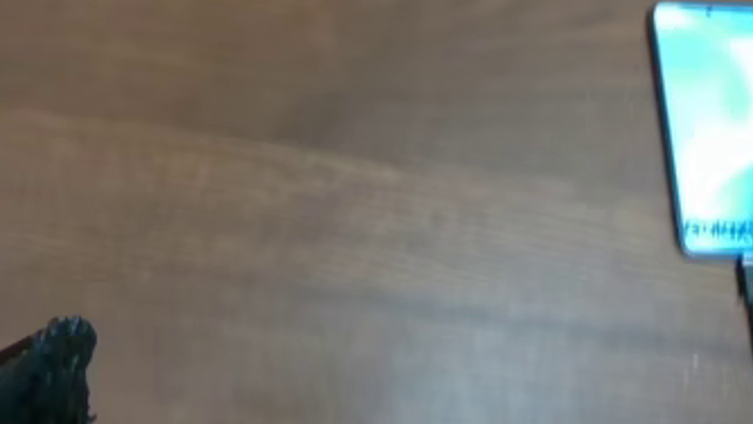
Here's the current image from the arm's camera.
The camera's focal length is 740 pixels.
Q: left/right distance from the fingertips to the phone at (740, 197)
Give it in millimeters. Roughly is fine.
A: Right: 164 mm.
Q: How far ahead of the fingertips, along the approach axis, is the phone at (740, 197)? Give it in millimeters. Roughly is fine.
A: 273 mm.
